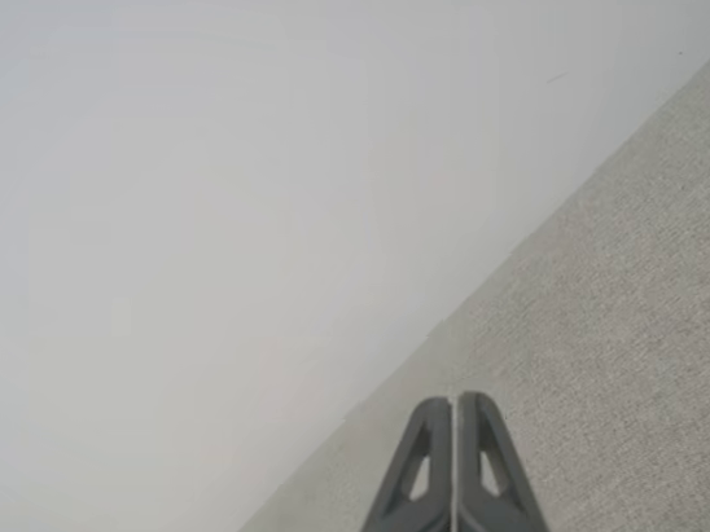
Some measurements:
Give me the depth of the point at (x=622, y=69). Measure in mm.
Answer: about 491 millimeters
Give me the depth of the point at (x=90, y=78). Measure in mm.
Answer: about 494 millimeters
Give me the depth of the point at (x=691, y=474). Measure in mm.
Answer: about 195 millimeters
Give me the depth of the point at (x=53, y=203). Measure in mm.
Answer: about 534 millimeters
